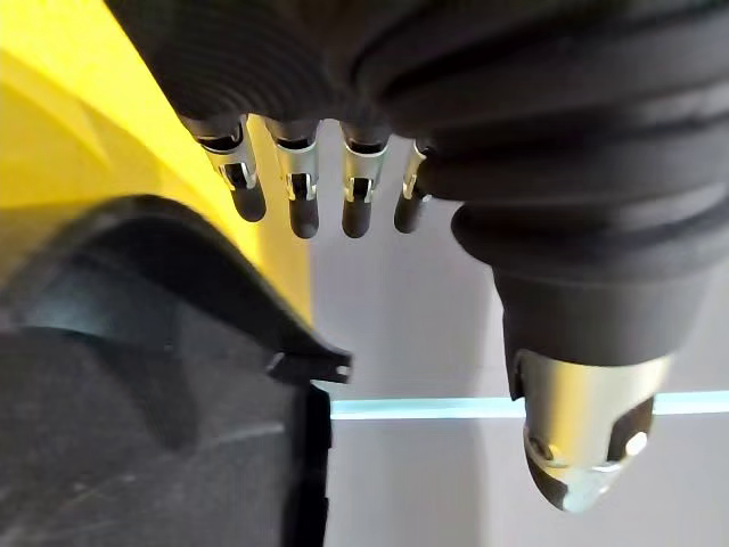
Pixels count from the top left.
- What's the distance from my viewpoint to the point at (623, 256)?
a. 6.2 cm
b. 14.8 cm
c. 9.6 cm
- a. 6.2 cm
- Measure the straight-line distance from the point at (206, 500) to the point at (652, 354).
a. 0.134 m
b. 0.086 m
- a. 0.134 m
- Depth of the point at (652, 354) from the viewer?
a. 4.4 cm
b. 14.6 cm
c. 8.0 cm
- c. 8.0 cm
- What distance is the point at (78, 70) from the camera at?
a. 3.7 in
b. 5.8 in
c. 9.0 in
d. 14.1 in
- a. 3.7 in
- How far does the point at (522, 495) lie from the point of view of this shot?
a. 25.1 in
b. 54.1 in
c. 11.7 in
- a. 25.1 in
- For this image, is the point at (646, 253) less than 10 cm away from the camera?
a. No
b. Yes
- b. Yes
